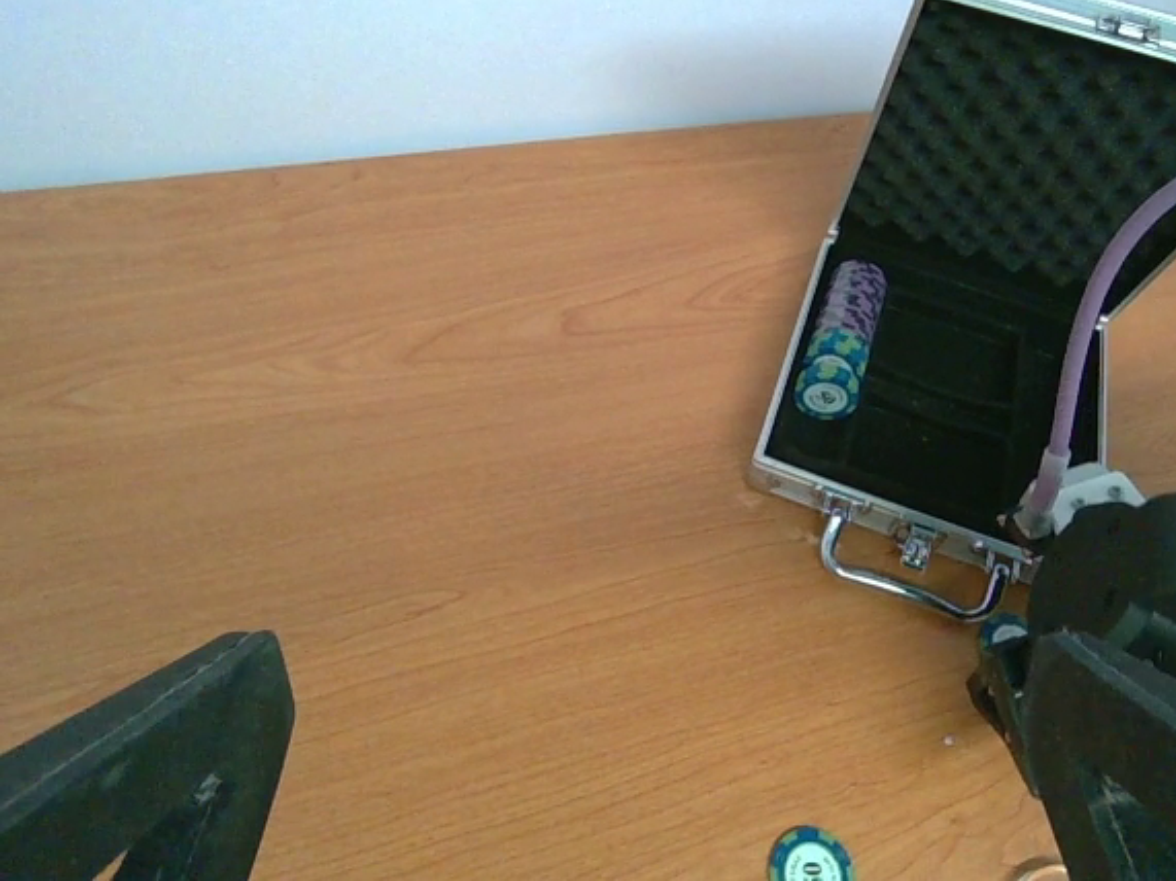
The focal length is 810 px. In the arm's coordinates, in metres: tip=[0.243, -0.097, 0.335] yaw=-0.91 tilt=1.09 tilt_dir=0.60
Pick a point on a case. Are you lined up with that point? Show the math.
Case: at (1041, 103)
Spot straight below the gripper: below the picture
Gap right in the picture ≈ 0.225 m
Gap up in the picture ≈ 0.357 m
Picture right, in the arm's axes = (cos(yaw), sin(yaw)) = (cos(-0.91), sin(-0.91)) = (0.614, -0.790)
Picture up, in the arm's axes = (-sin(yaw), cos(yaw)) = (0.790, 0.614)
Move = gap right × picture right + gap up × picture up = 0.225 × (0.614, -0.790) + 0.357 × (0.790, 0.614) = (0.420, 0.041) m
Goal = tip + move = (0.243, -0.097) + (0.420, 0.041) = (0.663, -0.056) m
Distance to move = √(0.420² + 0.041²) = 0.422 m
Lined up (within 0.02 m)? 0.422 ≥ 0.02, so no
